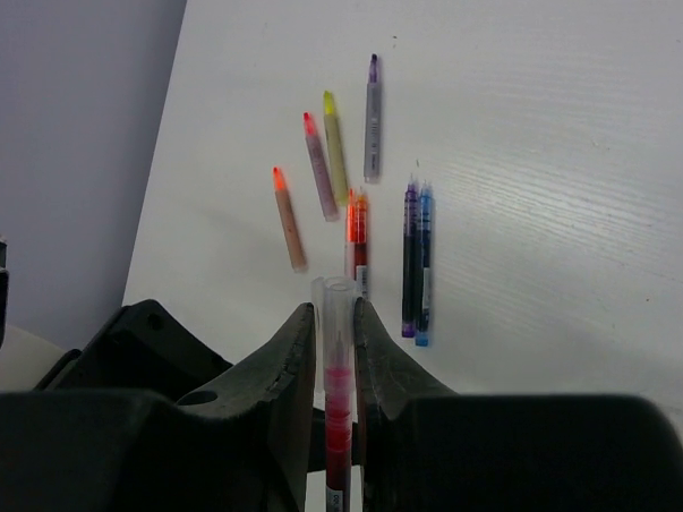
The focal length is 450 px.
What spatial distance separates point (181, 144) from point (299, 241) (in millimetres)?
231

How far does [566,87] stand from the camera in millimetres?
272

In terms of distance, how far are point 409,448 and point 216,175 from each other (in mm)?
483

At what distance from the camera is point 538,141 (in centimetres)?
28.1

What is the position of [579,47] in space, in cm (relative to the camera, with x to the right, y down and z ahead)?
(14.6, -12.8, 26.8)

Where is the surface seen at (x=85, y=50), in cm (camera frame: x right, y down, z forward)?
(-29.4, -23.7, 51.6)

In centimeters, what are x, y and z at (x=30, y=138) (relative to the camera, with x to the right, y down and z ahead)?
(-35.1, -13.2, 50.7)

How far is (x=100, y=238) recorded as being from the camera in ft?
1.98

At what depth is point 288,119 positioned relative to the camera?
423 mm

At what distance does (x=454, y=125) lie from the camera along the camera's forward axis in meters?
0.32

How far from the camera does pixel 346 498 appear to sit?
165mm

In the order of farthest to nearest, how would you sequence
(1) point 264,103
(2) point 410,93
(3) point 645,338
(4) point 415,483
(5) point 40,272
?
(5) point 40,272 > (1) point 264,103 > (2) point 410,93 > (3) point 645,338 > (4) point 415,483

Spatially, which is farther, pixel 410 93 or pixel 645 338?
pixel 410 93

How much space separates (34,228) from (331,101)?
0.40 m

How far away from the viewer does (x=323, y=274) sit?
390 mm

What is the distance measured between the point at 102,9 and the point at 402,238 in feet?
1.49

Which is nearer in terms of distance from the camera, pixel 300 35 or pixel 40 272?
pixel 300 35

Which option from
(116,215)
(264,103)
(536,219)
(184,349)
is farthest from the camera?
(116,215)

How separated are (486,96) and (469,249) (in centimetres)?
10.6

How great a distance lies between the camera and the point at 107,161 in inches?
22.65

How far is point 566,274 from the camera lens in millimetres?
269

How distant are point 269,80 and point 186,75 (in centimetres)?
15.1

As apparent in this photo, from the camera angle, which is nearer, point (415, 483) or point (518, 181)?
point (415, 483)
